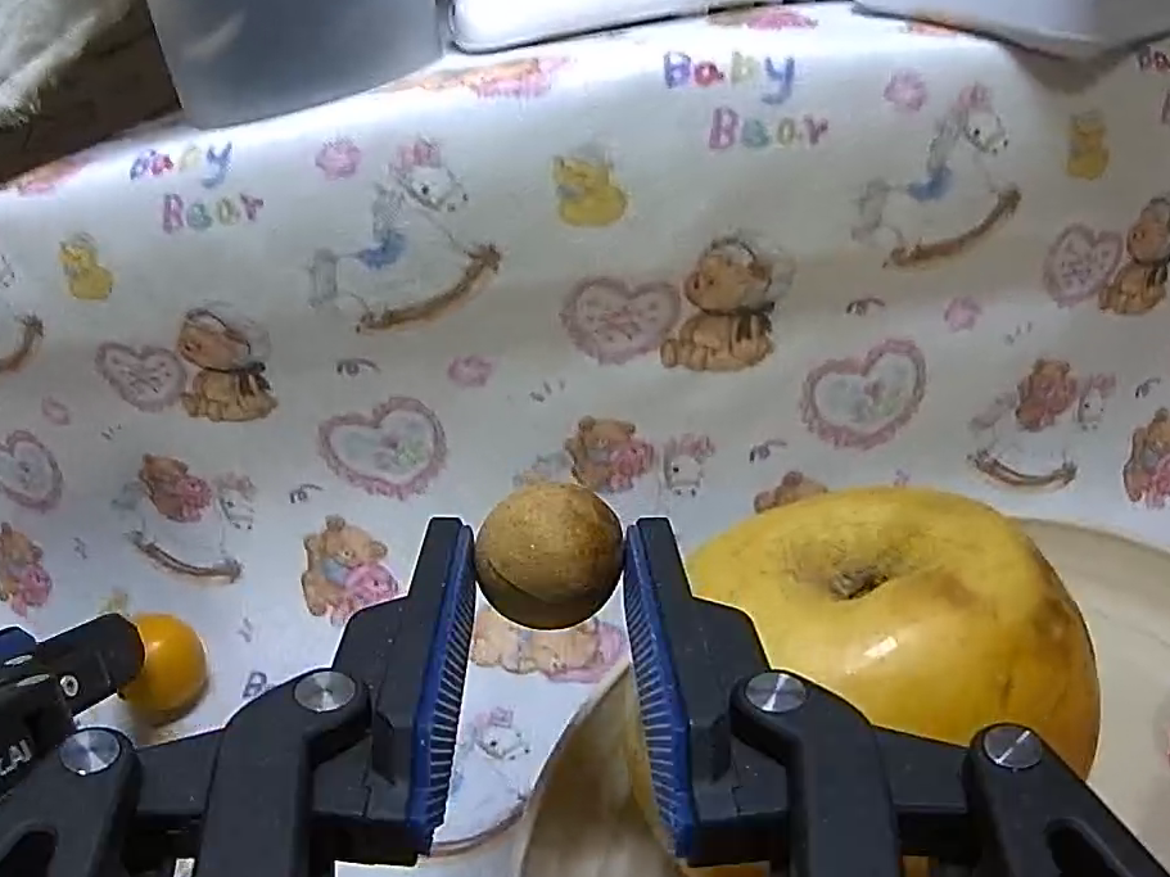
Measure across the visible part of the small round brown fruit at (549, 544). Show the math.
Physical size ~ 2.3 cm
Endpoints: (549, 483), (549, 631)
Apparent size = 631 - 483 = 148 px
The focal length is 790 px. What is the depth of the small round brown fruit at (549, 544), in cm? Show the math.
Depth = focal length * physical size / apparent size = 790 * 2.3 / 148 = 12.3 cm
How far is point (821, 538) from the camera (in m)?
0.126
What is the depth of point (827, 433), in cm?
20.8
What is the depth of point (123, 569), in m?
0.229
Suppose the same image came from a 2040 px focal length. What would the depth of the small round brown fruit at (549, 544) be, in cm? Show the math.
Depth = focal length * physical size / apparent size = 2040 * 2.3 / 148 = 31.7 cm
